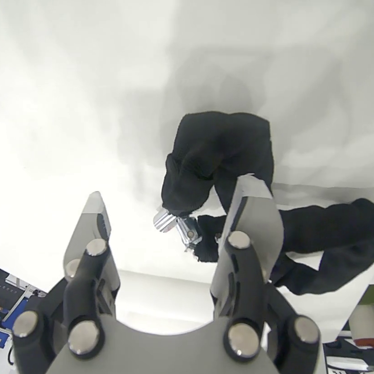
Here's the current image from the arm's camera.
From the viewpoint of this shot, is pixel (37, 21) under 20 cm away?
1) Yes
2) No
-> 1
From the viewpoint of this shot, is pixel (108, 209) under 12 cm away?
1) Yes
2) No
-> 2
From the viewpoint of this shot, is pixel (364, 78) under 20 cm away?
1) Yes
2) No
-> 1
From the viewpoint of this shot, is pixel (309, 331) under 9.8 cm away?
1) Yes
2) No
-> 1
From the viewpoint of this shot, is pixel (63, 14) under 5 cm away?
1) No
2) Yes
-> 1
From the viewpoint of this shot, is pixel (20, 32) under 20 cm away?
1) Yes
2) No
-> 1
